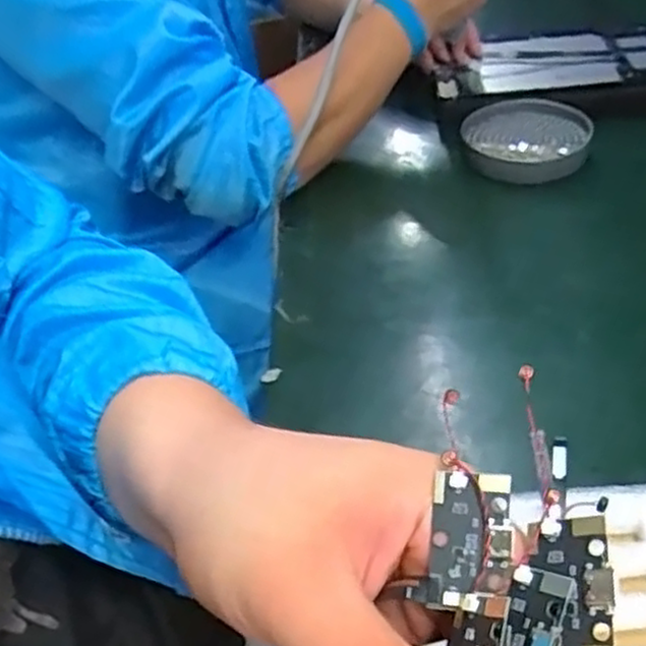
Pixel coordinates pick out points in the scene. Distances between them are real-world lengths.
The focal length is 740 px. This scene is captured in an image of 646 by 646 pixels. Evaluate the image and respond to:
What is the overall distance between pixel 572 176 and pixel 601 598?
573 mm

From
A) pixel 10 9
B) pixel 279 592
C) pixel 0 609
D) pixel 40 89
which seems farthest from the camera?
pixel 40 89

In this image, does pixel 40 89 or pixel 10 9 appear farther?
pixel 40 89

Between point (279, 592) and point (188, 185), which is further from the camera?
point (188, 185)

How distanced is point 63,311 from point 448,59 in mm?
597

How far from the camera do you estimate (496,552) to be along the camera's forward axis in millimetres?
183

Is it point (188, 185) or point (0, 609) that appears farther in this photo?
point (188, 185)

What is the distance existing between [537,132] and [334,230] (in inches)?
8.77

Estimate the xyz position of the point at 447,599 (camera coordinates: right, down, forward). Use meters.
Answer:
(0.032, 0.072, 0.184)

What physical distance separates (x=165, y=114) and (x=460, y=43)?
0.366 meters

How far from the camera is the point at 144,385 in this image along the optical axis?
27.1cm

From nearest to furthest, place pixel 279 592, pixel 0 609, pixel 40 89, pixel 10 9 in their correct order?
pixel 279 592 → pixel 0 609 → pixel 10 9 → pixel 40 89

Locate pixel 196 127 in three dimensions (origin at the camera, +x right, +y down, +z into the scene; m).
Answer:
(-0.098, -0.151, 0.620)

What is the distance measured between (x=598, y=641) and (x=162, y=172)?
547 millimetres

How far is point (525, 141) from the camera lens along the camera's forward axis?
0.712m

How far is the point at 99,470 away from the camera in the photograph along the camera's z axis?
0.936 ft

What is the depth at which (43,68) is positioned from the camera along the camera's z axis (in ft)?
2.166

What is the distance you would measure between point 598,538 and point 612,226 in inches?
20.48

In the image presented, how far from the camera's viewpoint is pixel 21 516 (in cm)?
24.3

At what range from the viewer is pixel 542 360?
0.511 m

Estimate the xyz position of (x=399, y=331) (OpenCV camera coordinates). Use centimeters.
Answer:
(5.8, 0.8, 55.8)

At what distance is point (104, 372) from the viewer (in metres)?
0.284

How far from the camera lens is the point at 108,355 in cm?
29.2
